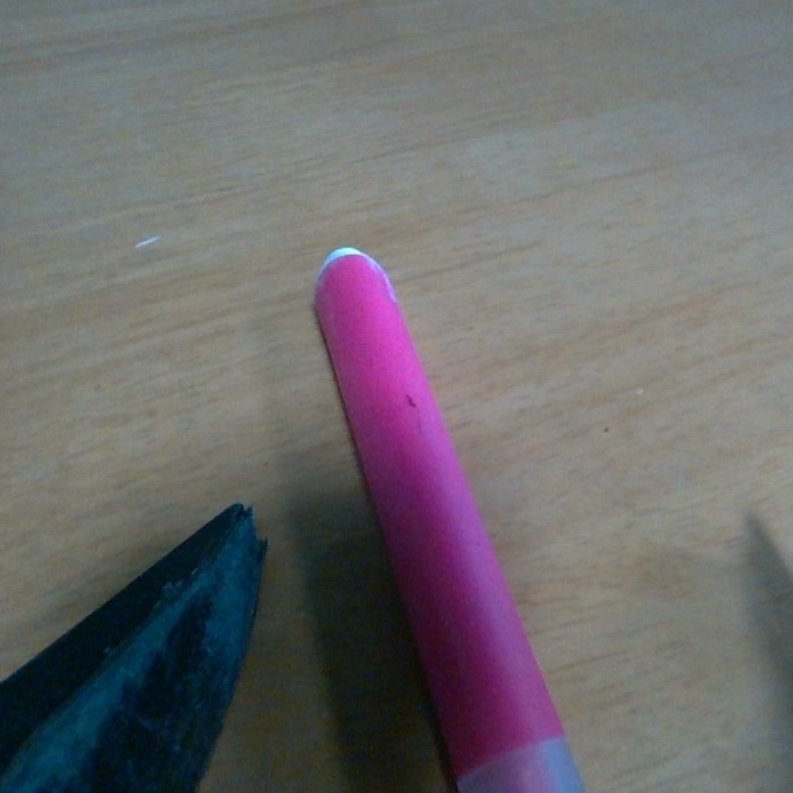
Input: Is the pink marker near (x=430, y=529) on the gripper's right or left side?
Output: Left
